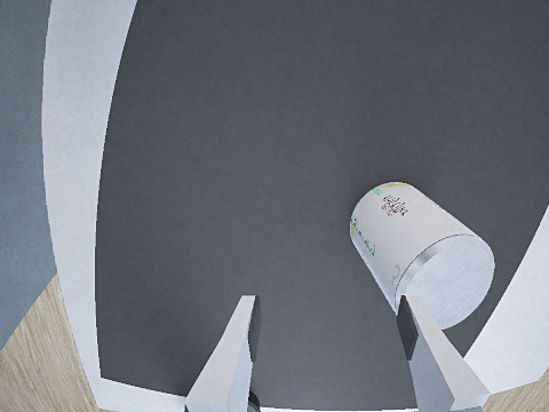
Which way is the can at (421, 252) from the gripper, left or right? right
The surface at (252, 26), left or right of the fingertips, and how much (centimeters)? left by 5.0 cm
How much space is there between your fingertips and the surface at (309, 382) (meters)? 0.269 m
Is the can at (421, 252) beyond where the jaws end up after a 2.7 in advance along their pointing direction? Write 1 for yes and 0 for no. 0
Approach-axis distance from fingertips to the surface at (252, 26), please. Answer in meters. 0.142 m
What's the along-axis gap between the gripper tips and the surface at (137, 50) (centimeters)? 12.7 cm
